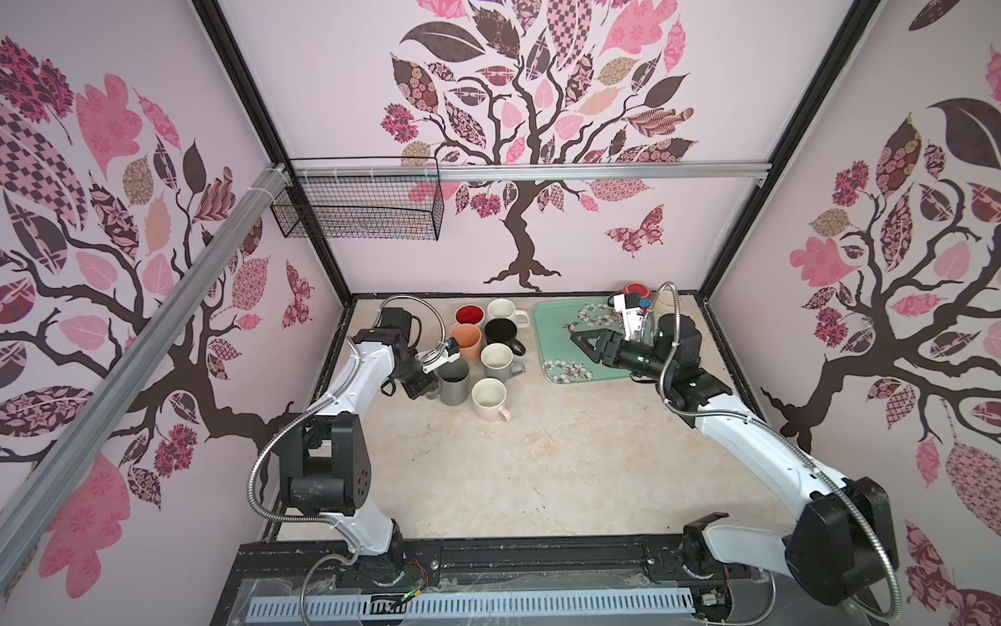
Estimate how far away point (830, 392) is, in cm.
80.5
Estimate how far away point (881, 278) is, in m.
0.691
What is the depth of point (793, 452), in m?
0.477
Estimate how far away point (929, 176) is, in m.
0.611
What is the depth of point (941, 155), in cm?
59.5
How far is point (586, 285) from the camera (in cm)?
125.2
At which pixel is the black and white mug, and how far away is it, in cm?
(497, 330), 101.6 cm
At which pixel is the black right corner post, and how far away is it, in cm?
(826, 77), 77.9 cm
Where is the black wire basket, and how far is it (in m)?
(402, 197), 0.961 m
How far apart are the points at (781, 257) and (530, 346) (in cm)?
66.6
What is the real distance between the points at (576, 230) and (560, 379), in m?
0.440
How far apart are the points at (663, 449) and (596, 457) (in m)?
0.169
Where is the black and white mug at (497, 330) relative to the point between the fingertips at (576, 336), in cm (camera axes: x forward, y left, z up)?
25.0, 16.8, 1.1
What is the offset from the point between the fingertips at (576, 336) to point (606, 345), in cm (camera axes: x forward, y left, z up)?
-8.3, -4.0, -1.5
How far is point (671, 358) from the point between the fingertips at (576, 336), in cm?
20.6
